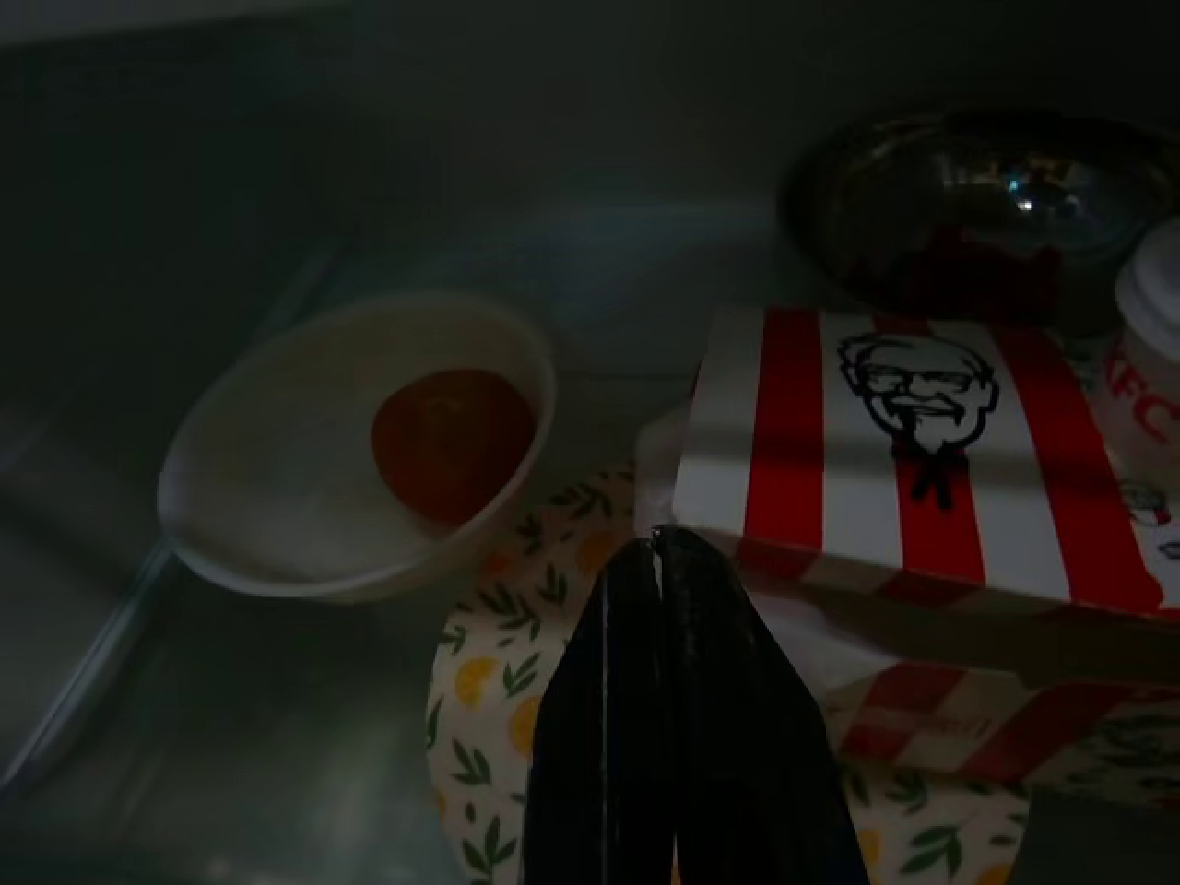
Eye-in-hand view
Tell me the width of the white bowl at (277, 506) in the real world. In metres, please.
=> My estimate is 0.128 metres.
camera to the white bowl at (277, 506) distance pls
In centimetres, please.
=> 24.6 centimetres from the camera.
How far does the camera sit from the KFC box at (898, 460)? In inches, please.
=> Close to 5.3 inches.
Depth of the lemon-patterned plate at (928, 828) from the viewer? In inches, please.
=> Roughly 6.2 inches from the viewpoint.
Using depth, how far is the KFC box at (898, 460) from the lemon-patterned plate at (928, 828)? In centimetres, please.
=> About 8.4 centimetres apart.
